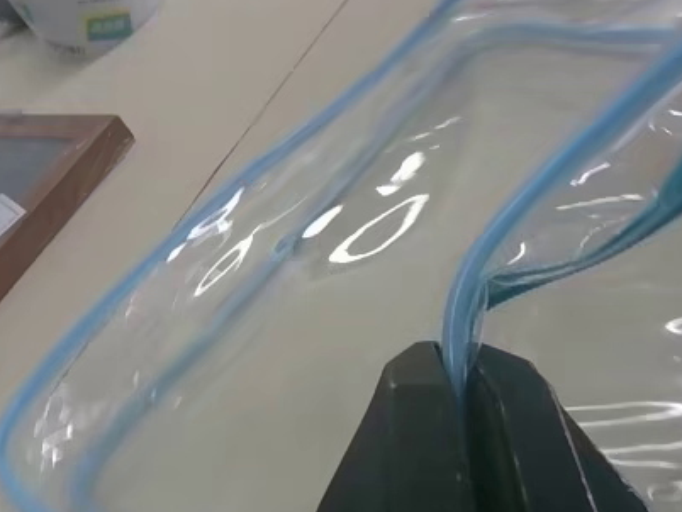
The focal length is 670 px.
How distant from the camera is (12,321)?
0.30m

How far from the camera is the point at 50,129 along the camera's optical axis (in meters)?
0.38

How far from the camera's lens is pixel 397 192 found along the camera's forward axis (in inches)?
8.98

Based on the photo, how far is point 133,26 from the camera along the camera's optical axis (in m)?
0.46

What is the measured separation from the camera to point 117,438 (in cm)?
20.8

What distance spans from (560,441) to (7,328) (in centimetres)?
28.7

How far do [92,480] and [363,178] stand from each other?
0.435 feet

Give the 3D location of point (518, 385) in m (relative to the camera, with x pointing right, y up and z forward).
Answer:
(0.020, -0.015, 0.076)

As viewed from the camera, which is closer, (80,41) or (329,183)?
(329,183)

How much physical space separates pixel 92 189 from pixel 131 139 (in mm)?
35

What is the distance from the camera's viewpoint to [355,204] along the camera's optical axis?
0.761 feet

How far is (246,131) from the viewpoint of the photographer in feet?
1.04

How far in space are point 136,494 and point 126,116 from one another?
0.844 feet

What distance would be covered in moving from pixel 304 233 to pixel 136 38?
0.945 ft

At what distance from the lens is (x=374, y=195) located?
23.1 cm

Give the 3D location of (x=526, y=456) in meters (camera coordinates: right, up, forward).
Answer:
(0.018, -0.020, 0.064)

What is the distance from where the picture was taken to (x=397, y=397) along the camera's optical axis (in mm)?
73

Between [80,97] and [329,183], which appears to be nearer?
[329,183]

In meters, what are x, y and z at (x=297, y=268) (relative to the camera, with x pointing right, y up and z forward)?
(-0.015, -0.005, 0.222)

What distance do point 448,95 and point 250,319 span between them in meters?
0.11

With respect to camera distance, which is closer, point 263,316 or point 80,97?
point 263,316
